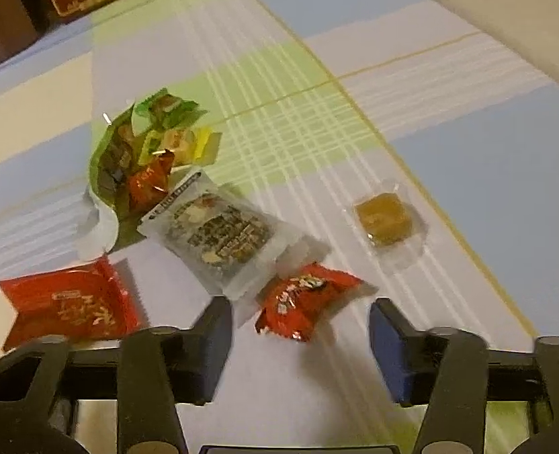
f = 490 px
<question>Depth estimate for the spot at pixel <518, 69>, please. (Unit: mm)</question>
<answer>288 mm</answer>
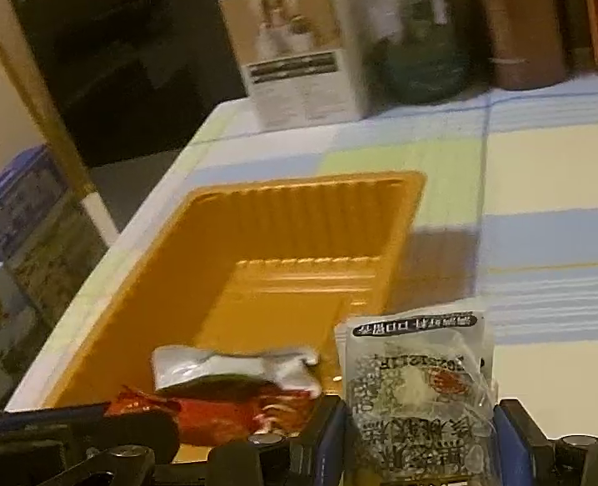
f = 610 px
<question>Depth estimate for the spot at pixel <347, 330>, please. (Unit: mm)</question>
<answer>159 mm</answer>
